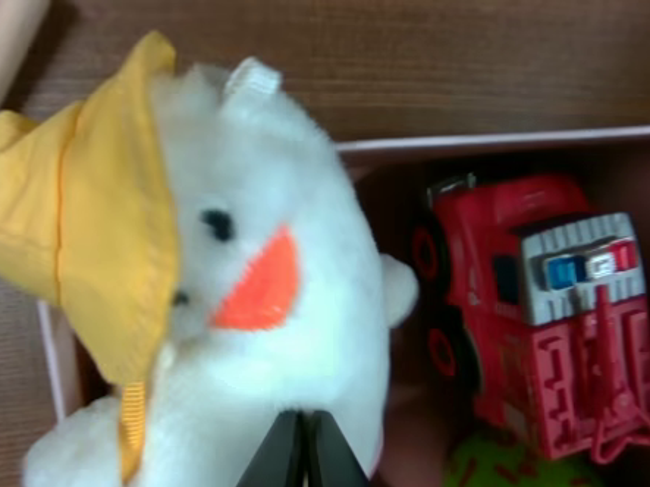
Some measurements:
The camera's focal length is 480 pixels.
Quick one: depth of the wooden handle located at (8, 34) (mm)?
157 millimetres
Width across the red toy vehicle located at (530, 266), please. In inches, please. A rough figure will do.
3 inches
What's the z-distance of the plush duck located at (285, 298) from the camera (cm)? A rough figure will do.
9 centimetres
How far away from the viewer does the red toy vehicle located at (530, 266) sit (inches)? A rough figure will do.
6 inches
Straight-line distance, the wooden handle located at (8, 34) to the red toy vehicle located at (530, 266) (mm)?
185 millimetres
